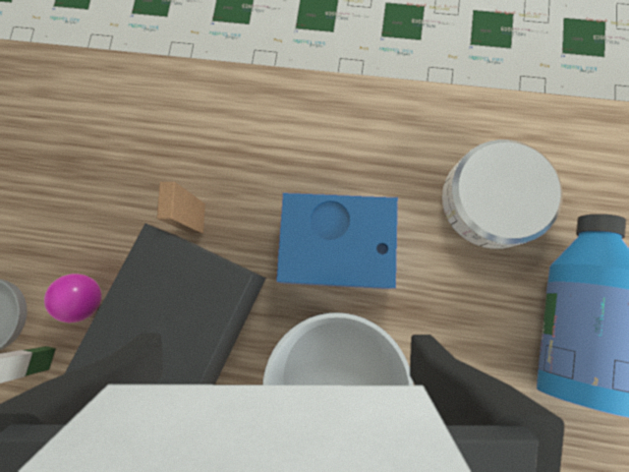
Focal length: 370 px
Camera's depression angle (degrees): 80
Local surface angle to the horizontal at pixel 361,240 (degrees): 0
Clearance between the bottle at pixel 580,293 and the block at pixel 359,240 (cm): 12
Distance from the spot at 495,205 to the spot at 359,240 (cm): 11
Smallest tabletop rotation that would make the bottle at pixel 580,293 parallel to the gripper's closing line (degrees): 79
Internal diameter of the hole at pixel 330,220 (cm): 3
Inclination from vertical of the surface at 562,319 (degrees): 23
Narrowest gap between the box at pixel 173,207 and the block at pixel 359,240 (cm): 7
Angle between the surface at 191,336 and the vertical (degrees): 90
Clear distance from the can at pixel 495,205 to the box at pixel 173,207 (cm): 21
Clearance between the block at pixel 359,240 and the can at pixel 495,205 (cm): 4
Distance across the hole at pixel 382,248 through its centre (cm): 1
